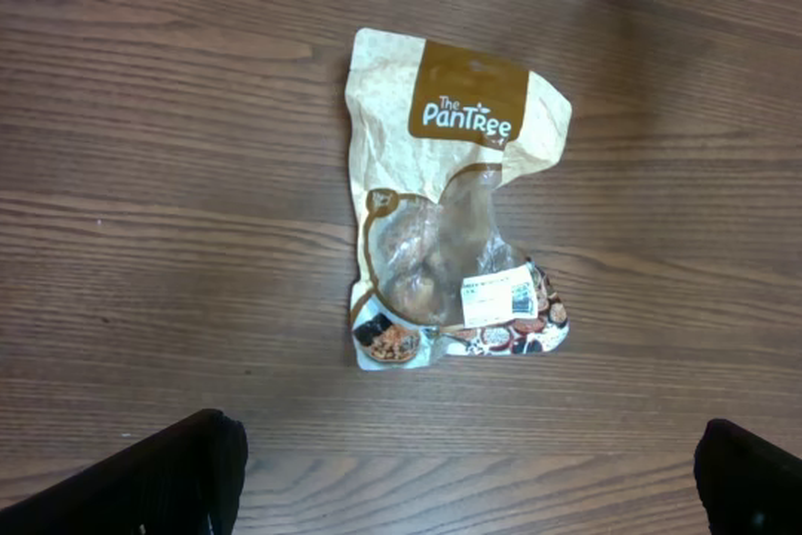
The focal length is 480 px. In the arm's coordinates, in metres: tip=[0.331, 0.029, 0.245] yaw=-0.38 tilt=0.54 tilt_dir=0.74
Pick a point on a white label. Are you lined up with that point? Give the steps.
White label: at (498, 294)
Spot straight below the gripper: (374, 328)
Offset right in the picture ≈ 0.075 m
Offset up in the picture ≈ 0.023 m
Picture right, in the arm's axes = (cos(yaw), sin(yaw)) = (cos(-0.38), sin(-0.38)) = (0.929, -0.371)
Picture up, in the arm's axes = (-sin(yaw), cos(yaw)) = (0.371, 0.929)
Move = offset right · picture right + offset up · picture up = 0.075 · (0.929, -0.371) + 0.023 · (0.371, 0.929) = (0.078, -0.006) m
Target = tip + move = (0.331, 0.029) + (0.078, -0.006) = (0.409, 0.023) m
Length of the move = √(0.078² + (-0.006)²) = 0.078 m
Lined up (within 0.02 m)? 0.078 ≥ 0.02, so no
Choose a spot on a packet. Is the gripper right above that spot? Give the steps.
Packet: at (458, 116)
Spot straight below the gripper: (374, 328)
Offset right in the picture ≈ 0.044 m
Offset up in the picture ≈ 0.131 m
Picture right, in the arm's axes = (cos(yaw), sin(yaw)) = (cos(-0.38), sin(-0.38)) = (0.929, -0.371)
Picture up, in the arm's axes = (-sin(yaw), cos(yaw)) = (0.371, 0.929)
Move = offset right · picture right + offset up · picture up = 0.044 · (0.929, -0.371) + 0.131 · (0.371, 0.929) = (0.089, 0.105) m
Target = tip + move = (0.331, 0.029) + (0.089, 0.105) = (0.420, 0.134) m
Length of the move = √(0.089² + 0.105²) = 0.138 m
Lined up (within 0.02 m)? 0.138 ≥ 0.02, so no
